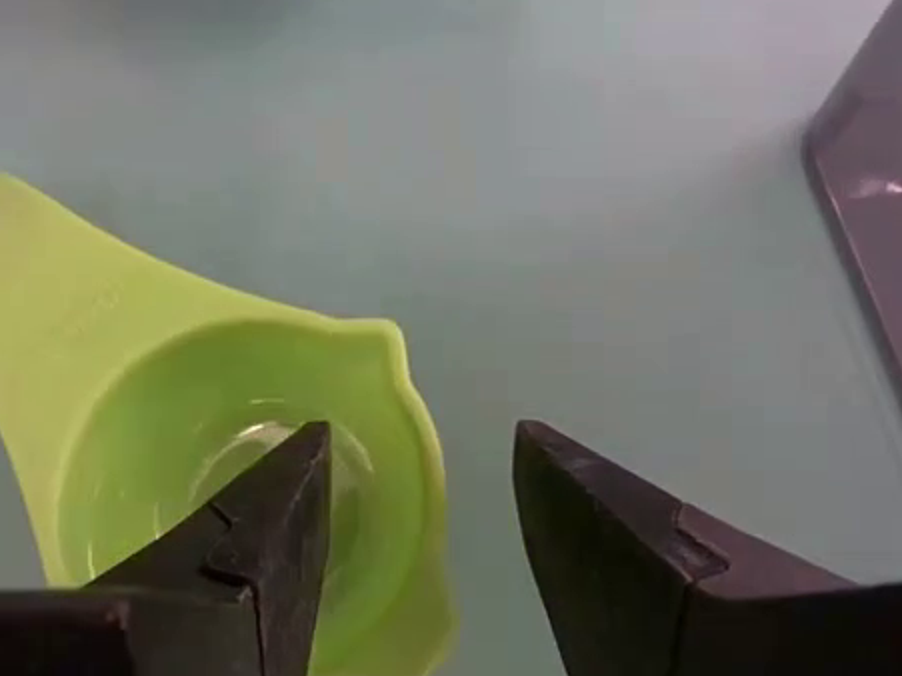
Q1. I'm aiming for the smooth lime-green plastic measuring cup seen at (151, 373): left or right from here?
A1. Left for the smooth lime-green plastic measuring cup seen at (151, 373).

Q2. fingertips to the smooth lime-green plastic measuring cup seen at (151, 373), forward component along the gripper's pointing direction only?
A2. 0.8 in.

